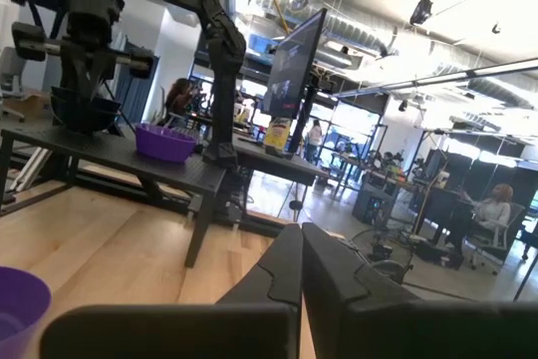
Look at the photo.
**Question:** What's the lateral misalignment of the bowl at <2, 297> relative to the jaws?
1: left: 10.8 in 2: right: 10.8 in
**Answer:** 1

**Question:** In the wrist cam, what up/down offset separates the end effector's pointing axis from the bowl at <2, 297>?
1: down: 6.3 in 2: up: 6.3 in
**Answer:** 1

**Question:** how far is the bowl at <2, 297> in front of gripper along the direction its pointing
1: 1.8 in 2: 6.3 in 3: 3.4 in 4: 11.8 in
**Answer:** 2

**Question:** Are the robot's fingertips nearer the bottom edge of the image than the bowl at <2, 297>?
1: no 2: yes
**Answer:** 1

